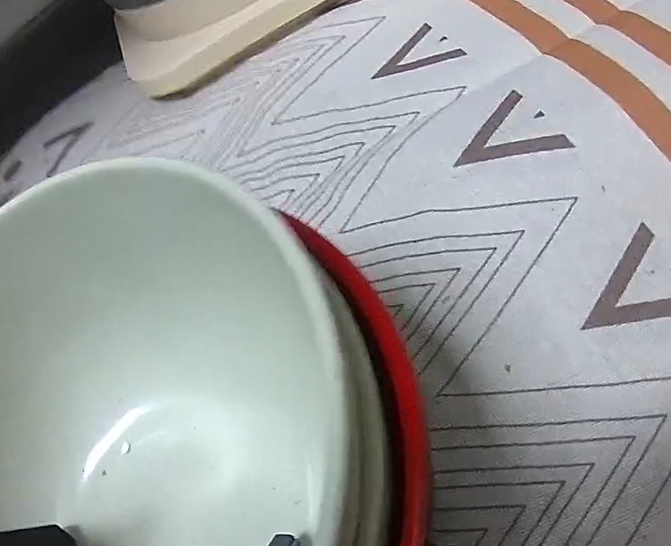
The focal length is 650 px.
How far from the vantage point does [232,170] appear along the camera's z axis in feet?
1.03

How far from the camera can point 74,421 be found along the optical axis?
0.18m

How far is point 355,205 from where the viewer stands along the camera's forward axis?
265mm

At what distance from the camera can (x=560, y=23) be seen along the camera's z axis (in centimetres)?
28.4

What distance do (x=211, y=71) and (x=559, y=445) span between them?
0.921 feet

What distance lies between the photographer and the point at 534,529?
0.17 metres

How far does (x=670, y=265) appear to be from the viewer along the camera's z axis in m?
0.20

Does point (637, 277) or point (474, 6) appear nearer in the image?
point (637, 277)

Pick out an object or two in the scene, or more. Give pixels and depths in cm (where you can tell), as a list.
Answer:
- red plate (405, 434)
- bowl (103, 364): 17.6 cm

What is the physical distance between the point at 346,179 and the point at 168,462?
0.485ft

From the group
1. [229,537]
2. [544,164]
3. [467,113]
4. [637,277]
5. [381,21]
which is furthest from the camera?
[381,21]

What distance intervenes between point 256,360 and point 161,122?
0.813 feet

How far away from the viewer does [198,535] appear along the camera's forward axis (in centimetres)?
16.0

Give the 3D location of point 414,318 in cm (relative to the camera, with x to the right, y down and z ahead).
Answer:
(2.8, 1.6, 22.7)

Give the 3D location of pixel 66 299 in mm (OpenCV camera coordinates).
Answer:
(-73, 5, 168)

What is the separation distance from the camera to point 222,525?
6.26 inches

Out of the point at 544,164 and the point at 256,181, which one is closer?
the point at 544,164

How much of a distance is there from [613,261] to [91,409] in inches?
6.87
